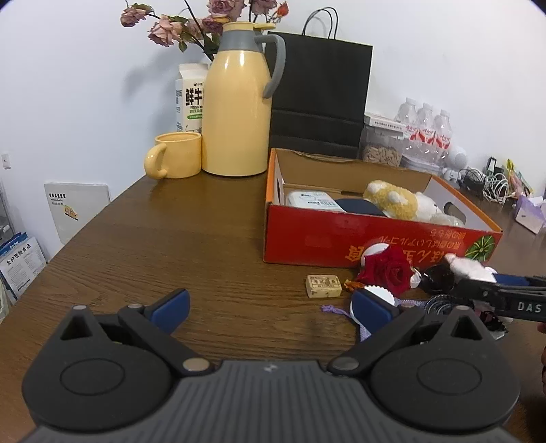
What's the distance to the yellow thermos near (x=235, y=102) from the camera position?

16.7 in from the camera.

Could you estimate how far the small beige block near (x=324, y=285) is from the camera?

It's 9.3 in away.

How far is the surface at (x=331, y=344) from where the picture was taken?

The depth is 7.5 in.

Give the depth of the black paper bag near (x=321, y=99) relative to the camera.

It's about 21.4 in away.

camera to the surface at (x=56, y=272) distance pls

Depth: 8.6 in.

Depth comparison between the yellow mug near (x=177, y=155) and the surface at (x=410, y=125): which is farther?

The surface at (x=410, y=125) lies farther out.

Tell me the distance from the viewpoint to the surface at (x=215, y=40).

Looks like 18.4 in.

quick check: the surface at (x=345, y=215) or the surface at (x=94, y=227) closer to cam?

The surface at (x=345, y=215) is nearer the lens.

